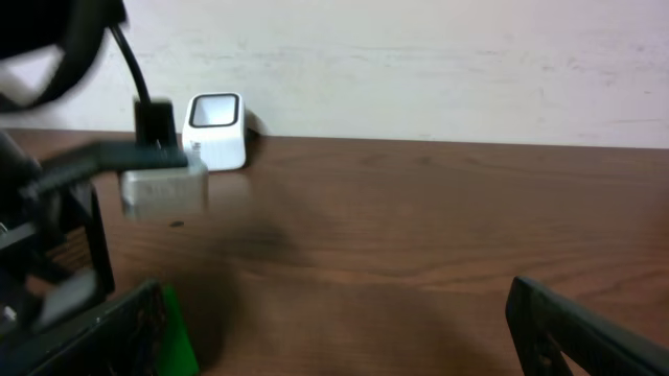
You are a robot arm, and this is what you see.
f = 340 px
Which is closer to the camera if you compare the spot at pixel 185,88 and the spot at pixel 232,179?
The spot at pixel 232,179
Which is closer to the camera if you compare the spot at pixel 145,239 and the spot at pixel 176,42?
The spot at pixel 145,239
Which is closer to the camera if you compare the spot at pixel 233,26 and the spot at pixel 420,226?
The spot at pixel 420,226
What's the distance to the spot at pixel 496,65 from the camera position?
52.4 cm
Find the distance between the spot at pixel 496,65 and the spot at pixel 185,88.
51.9 cm
Measure the straight-line distance from the spot at pixel 232,179 to the spot at pixel 145,239.
14.9 cm
